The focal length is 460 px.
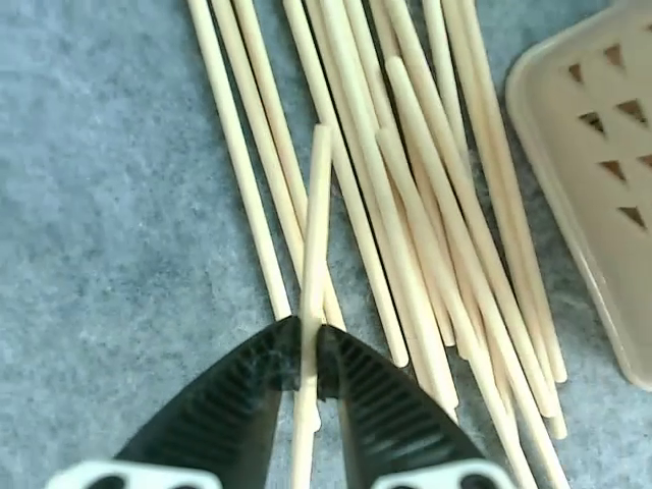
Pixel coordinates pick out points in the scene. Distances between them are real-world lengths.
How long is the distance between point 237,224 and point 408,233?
5.9 cm

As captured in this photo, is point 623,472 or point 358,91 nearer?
point 358,91

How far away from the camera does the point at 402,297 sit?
0.163 meters

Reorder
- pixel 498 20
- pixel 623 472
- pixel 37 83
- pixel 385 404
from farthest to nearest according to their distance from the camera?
pixel 623 472, pixel 498 20, pixel 37 83, pixel 385 404

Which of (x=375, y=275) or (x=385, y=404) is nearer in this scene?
(x=385, y=404)

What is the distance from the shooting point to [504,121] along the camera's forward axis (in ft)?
0.555

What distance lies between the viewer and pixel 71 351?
0.497 feet

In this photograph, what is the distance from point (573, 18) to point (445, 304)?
116 mm

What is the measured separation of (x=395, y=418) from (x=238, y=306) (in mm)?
83

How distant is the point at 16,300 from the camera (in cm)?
14.8

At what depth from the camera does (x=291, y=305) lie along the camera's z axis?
6.35 inches

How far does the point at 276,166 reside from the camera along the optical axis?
0.502 feet

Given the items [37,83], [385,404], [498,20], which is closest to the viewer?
[385,404]

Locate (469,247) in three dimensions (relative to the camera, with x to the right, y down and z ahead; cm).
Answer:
(4.6, 0.1, 16.2)

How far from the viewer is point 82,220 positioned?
0.149 meters

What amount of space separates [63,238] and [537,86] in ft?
0.534

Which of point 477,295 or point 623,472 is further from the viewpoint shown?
point 623,472

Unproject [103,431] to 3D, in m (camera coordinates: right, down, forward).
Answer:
(-0.079, 0.062, 0.155)

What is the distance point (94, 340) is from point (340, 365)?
0.302ft

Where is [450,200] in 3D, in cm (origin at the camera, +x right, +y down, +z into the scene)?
(3.9, -1.6, 16.0)

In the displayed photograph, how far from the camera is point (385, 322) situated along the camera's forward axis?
16.4cm

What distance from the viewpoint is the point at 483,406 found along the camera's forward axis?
0.176 meters

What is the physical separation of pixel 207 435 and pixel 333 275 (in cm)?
8.5
